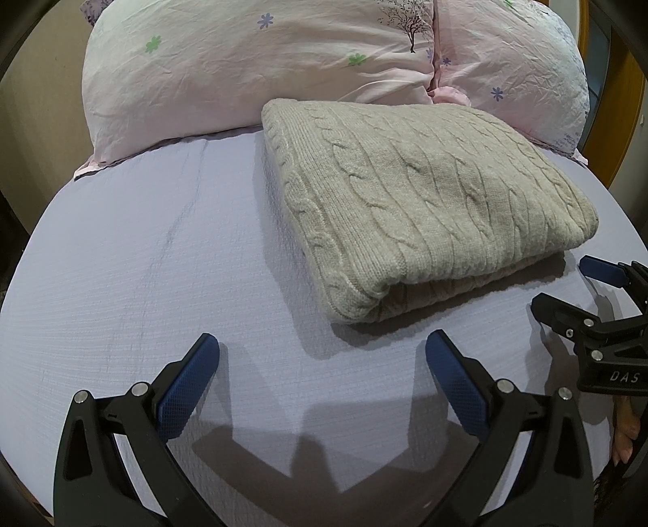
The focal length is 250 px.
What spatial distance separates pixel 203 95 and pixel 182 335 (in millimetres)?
265

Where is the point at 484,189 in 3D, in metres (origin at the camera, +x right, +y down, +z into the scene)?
(0.091, -0.043, 0.116)

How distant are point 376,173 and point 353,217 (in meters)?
0.030

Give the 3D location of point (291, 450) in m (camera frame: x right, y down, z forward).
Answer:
(-0.014, 0.081, 0.087)

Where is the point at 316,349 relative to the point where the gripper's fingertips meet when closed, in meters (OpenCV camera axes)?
(-0.003, 0.006, -0.013)

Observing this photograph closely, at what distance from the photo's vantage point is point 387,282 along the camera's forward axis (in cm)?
9.4

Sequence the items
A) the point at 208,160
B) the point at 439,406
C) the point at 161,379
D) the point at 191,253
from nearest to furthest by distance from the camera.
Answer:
1. the point at 161,379
2. the point at 439,406
3. the point at 191,253
4. the point at 208,160

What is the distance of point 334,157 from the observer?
11.6 centimetres

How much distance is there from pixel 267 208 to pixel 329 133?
74mm

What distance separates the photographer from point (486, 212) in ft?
0.381

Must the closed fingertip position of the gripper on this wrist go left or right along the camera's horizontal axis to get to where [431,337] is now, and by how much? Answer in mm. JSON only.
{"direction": "right", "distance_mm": 51}

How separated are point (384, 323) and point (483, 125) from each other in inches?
7.57

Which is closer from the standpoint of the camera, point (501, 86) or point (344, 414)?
point (344, 414)

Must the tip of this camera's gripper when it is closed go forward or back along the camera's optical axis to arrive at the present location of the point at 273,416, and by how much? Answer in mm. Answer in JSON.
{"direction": "back", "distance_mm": 33}

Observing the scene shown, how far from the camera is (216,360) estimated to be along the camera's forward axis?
107mm

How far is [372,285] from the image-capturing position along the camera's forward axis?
0.308ft

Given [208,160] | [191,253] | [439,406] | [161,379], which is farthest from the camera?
[208,160]

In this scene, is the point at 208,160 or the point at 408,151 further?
the point at 208,160

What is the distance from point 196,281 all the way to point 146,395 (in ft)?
0.291

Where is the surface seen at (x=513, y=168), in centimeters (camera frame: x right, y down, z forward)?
(13.3, -6.7, 12.8)

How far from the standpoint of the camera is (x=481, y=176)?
116 millimetres

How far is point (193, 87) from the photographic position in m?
0.209

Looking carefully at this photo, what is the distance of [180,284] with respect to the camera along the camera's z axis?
13.7 cm

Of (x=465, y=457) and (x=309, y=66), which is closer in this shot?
(x=465, y=457)

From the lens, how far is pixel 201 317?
12.5 cm

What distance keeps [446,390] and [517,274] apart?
0.115 meters

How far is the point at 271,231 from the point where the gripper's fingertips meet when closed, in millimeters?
73
